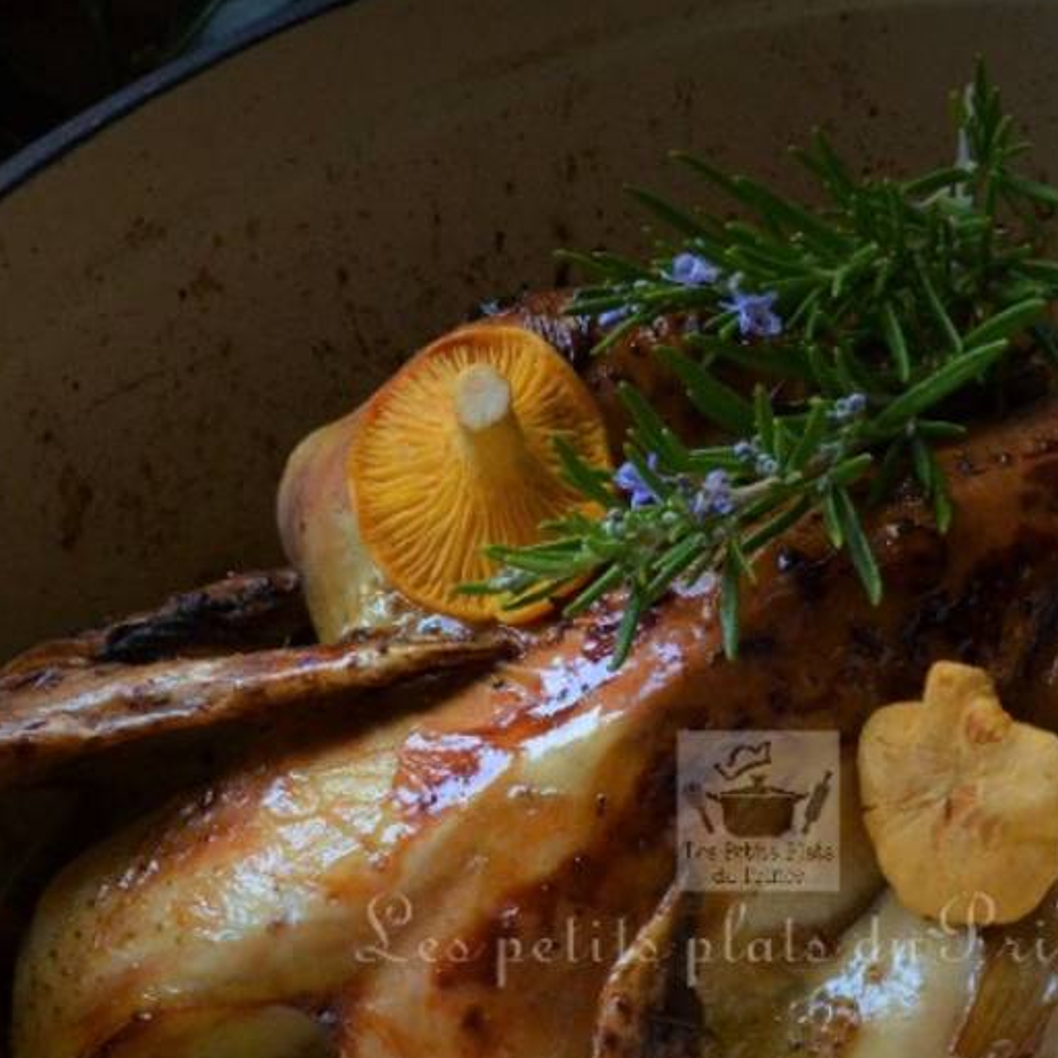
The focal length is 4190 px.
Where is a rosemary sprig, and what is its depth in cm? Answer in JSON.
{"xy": [805, 366], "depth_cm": 55.8}
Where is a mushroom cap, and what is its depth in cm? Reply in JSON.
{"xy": [469, 460], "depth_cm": 56.5}
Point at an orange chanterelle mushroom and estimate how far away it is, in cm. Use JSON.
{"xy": [990, 786], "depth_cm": 52.7}
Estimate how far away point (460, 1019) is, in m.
0.529
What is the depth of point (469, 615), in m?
0.565
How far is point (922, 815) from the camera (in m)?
0.531
